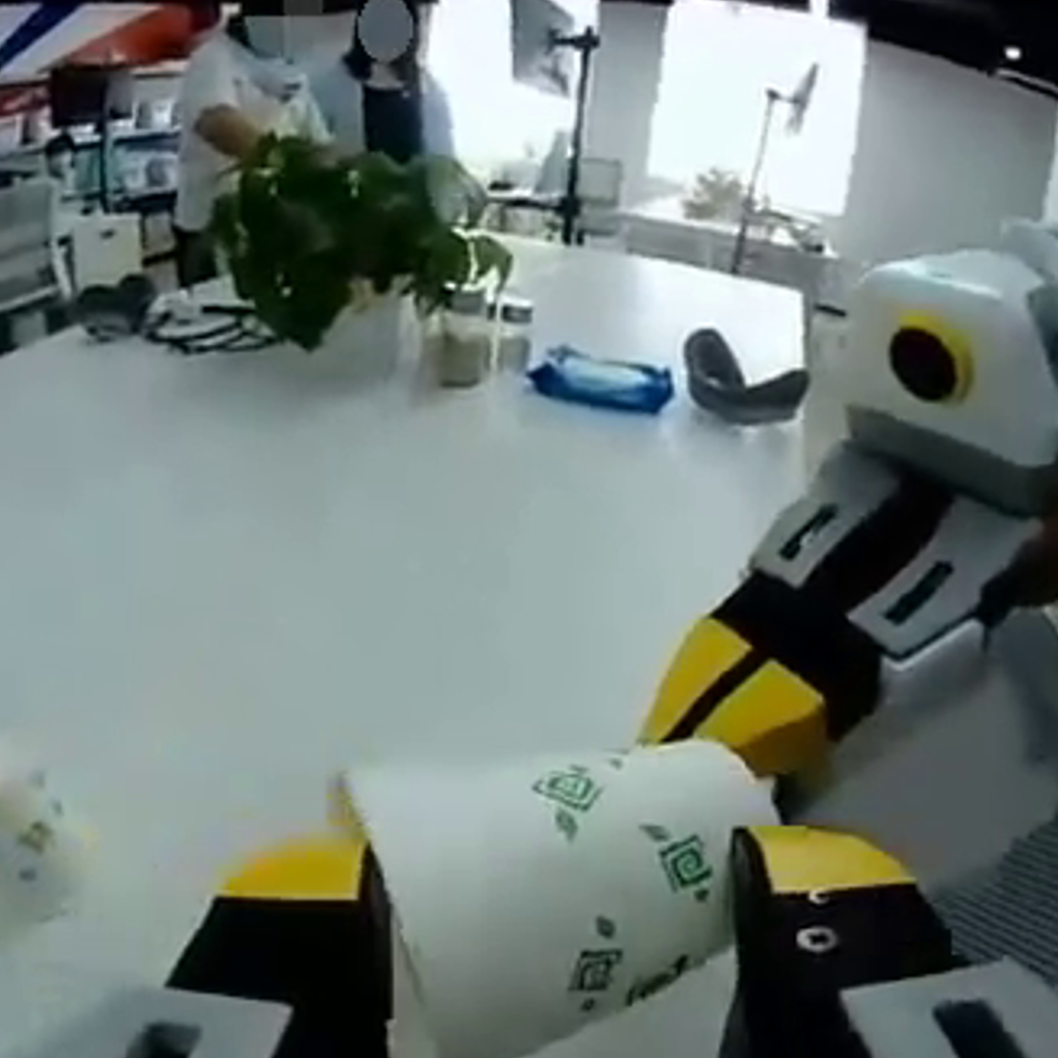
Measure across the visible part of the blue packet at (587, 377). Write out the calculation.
Real size ≈ 17.1 cm
Endpoints: (538, 367), (674, 395)
Apparent size = sqrt((674 - 538)^2 + (395 - 367)^2) = 139 px
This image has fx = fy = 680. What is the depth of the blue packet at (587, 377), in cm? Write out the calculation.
Depth = focal length * real size / apparent size = 680 * 17.1 / 139 = 83.7 cm
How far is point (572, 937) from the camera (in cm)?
10.0
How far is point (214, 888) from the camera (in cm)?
26.3
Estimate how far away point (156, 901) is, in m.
0.247
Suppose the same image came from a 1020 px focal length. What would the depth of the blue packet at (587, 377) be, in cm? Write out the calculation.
Depth = focal length * real size / apparent size = 1020 * 17.1 / 139 = 125.5 cm
